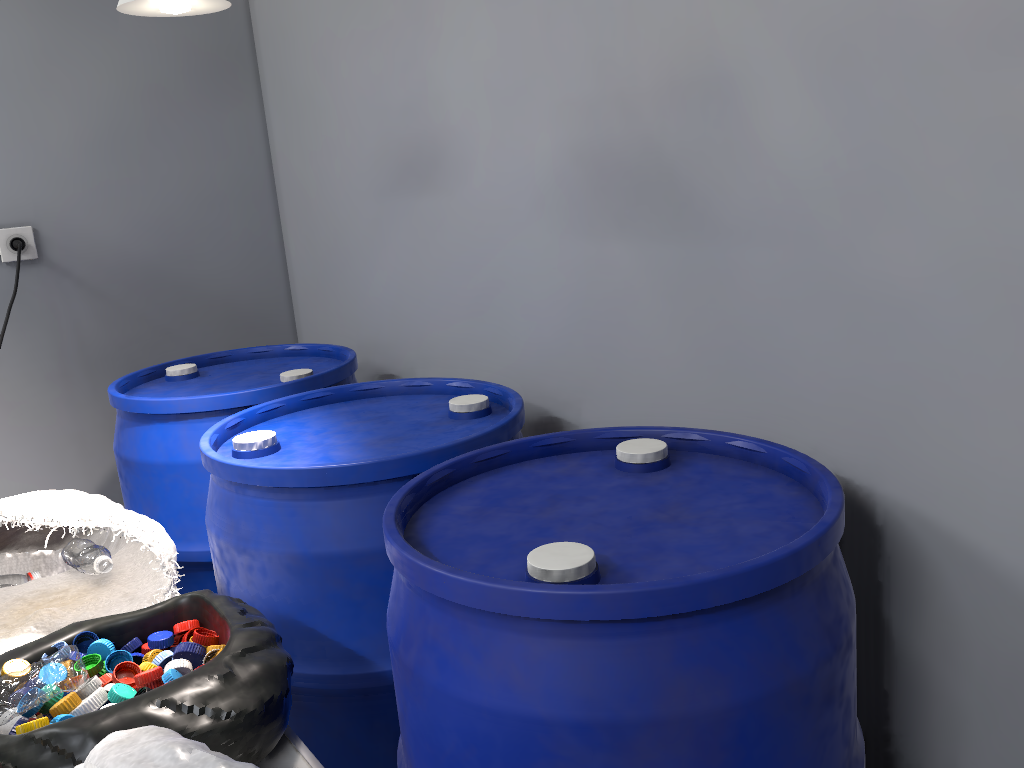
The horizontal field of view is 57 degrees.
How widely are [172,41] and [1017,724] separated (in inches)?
97.44

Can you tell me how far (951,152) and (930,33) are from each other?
133mm

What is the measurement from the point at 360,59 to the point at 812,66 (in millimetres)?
1273

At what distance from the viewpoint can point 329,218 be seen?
97.80 inches

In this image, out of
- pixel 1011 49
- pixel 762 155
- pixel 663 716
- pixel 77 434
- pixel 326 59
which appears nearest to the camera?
pixel 663 716

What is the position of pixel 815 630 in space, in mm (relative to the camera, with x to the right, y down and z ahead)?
(311, 253, 961)

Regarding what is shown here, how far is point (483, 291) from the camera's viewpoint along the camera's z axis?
1.922 metres

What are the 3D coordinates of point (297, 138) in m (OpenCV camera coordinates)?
(-0.584, -0.668, 2.551)

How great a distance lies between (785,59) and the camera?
3.947ft

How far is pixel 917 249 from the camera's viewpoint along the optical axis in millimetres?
1105

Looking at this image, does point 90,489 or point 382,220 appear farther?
point 90,489

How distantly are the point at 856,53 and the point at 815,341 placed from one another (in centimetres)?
36.4

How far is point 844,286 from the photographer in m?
1.199

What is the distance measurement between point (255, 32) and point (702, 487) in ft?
6.795

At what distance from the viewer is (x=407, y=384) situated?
1.841 metres

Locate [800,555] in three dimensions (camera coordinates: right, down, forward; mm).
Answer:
(286, 170, 929)

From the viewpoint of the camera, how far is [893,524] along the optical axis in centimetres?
121.1

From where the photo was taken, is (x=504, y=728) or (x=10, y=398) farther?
(x=10, y=398)

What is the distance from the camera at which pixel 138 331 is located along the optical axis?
259.6 cm

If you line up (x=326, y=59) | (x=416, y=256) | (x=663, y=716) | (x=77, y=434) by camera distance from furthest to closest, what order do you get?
(x=77, y=434), (x=326, y=59), (x=416, y=256), (x=663, y=716)

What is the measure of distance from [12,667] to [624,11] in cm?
123.2

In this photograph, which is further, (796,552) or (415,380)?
(415,380)

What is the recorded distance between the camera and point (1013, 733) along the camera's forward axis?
113.0 cm
